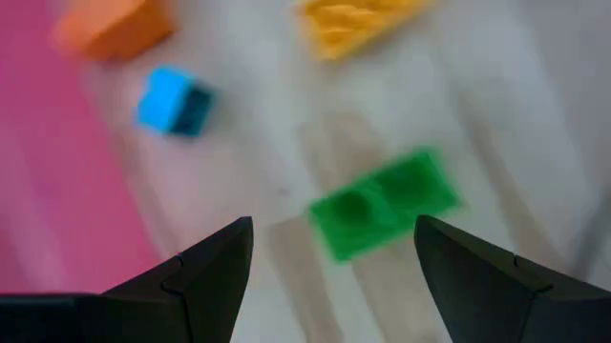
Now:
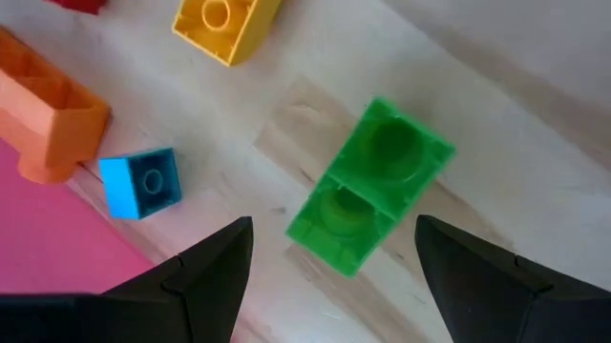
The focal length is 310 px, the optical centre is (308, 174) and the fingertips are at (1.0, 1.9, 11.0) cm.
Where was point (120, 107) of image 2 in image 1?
[190, 33]
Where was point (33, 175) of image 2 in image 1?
[73, 41]
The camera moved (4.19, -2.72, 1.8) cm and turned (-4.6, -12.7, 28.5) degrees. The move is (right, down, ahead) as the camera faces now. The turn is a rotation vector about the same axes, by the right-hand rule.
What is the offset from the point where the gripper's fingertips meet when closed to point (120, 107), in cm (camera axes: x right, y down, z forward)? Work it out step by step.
Same point in image 1: (190, 33)
Lens distortion: small
With the camera's turn undone = (190, 33) rotated by (4.6, 12.7, -28.5) degrees = (204, 70)
Shift in x = 204 - 120 = 84 px
Pixels from centre = 204 - 308 = -104 px
Depth = (focal length * move right - pixels from centre * move ahead) / shift = (310 * 4.19 - (-104) * 1.8) / 84 = (1298.9 - (-187.2)) / 84 = 1486.1 / 84 = 17.7 cm
Right of the camera = (x - centre x) * depth / focal length = (120 - 308) * 17.7 / 310 = -10.7 cm
Down from the camera = (y - centre y) * depth / focal length = (107 - 174) * 17.7 / 310 = -3.8 cm
Offset = (right, down, depth) - fingertips = (-10.7, -3.8, 17.7) - (1.0, 1.9, 11.0) = (-11.7, -5.7, 6.7) cm
Between the fingers? no
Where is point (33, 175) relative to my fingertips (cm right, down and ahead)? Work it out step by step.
Same point in image 1: (73, 41)
Lens distortion: small
With the camera's turn undone = (73, 41) rotated by (4.6, 12.7, -28.5) degrees = (127, 132)
Shift in x = 127 - 33 = 94 px
Pixels from centre = 127 - 308 = -181 px
Depth = (focal length * move right - pixels from centre * move ahead) / shift = (310 * 4.19 - (-181) * 1.8) / 94 = (1298.9 - (-325.8)) / 94 = 1624.7 / 94 = 17.3 cm
Right of the camera ~ -15.5 cm
Down from the camera ~ 0.1 cm
Offset = (right, down, depth) - fingertips = (-15.5, 0.1, 17.3) - (1.0, 1.9, 11.0) = (-16.5, -1.8, 6.3) cm
Between the fingers? no
